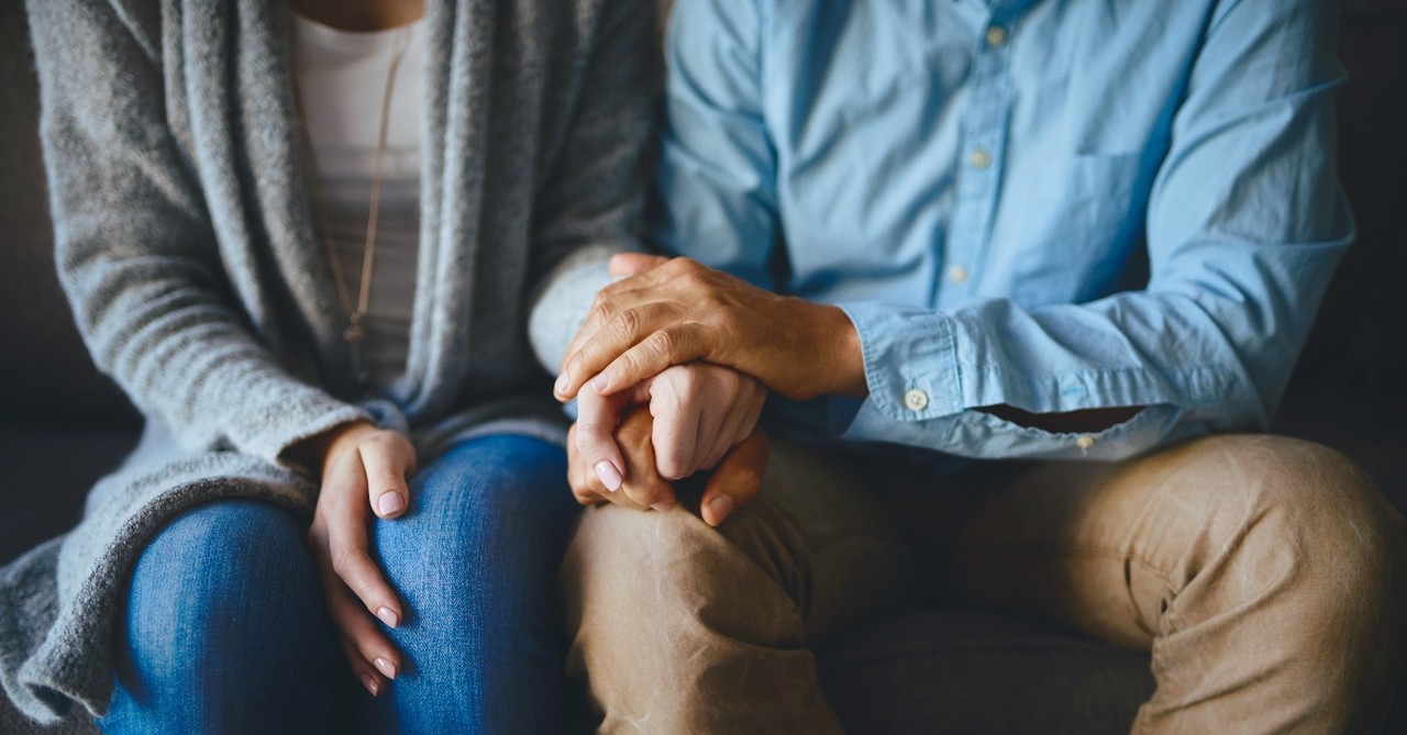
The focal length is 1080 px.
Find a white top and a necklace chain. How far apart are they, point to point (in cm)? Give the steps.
White top: pixel (352, 166), depth ≈ 70.4 cm
Necklace chain: pixel (370, 216), depth ≈ 70.9 cm
Offset in the image plane ≈ 3.4 cm
Depth offset = 70.9 − 70.4 = 0.5 cm
Total distance = √(offset in the image plane² + depth offset²) = √(3.4² + 0.5²) = 3.4 cm
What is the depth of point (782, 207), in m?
0.71
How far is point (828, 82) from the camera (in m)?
0.68
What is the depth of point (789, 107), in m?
0.67
